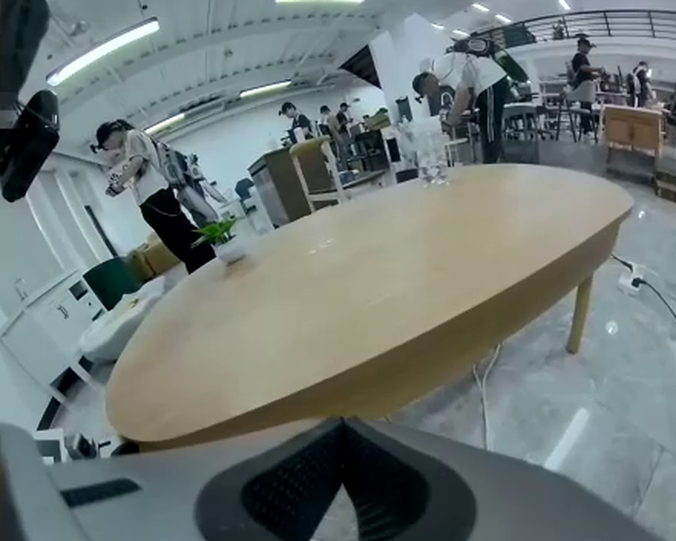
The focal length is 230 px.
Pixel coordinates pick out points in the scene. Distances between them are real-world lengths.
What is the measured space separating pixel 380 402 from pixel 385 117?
19.263 feet

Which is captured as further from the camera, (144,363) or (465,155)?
(465,155)

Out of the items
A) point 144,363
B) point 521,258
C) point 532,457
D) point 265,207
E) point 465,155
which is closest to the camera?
point 521,258

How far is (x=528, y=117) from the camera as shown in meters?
2.284

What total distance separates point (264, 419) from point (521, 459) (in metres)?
0.558

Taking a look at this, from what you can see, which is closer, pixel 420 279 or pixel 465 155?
pixel 420 279

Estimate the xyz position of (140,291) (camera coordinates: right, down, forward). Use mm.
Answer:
(-1687, 134, 1643)

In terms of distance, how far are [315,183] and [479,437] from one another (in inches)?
75.92

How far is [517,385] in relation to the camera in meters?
0.460

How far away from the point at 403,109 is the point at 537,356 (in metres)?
4.981

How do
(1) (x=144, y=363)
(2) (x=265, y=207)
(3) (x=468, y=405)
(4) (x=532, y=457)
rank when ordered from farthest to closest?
(2) (x=265, y=207) > (3) (x=468, y=405) > (4) (x=532, y=457) > (1) (x=144, y=363)

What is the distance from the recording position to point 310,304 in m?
0.231

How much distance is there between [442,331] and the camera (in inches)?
6.19

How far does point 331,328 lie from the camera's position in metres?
0.188

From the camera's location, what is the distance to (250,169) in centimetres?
220.3

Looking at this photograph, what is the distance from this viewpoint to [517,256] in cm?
19.4

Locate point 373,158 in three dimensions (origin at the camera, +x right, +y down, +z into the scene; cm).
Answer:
(76.7, -252.1, 500.1)

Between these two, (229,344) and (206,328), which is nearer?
(229,344)

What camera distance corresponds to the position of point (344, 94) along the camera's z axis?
508.9 cm

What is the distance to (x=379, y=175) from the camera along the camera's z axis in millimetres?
1273

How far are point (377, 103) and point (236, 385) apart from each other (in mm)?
6837

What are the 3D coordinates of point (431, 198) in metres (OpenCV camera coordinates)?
(0.182, -0.145, 0.435)

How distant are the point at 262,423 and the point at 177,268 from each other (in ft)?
12.714
